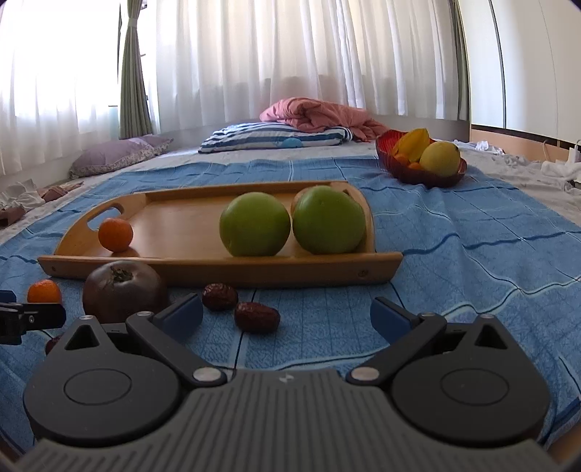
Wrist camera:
(1) Figure out whether the dark brown-purple fruit at column 123, row 290 or the surface at column 266, row 136 is nearer the camera.
Solution: The dark brown-purple fruit at column 123, row 290
(2) distance from camera to the surface at column 104, row 92? Use cm.
Solution: Approx. 133.4 centimetres
(3) Which object, the surface at column 445, row 109 or the surface at column 221, row 334, has more distance to the camera?
Solution: The surface at column 445, row 109
(4) What is the depth value of the surface at column 161, row 194? Use cm.
Solution: Approx. 44.3 centimetres
(5) How far apart, point to point, are the surface at column 221, row 334 and the dark brown-purple fruit at column 123, row 290? Use cm.
Solution: Approx. 6.9 centimetres
(6) Is it more than 31 centimetres from the camera to the surface at column 260, row 228?
Solution: No
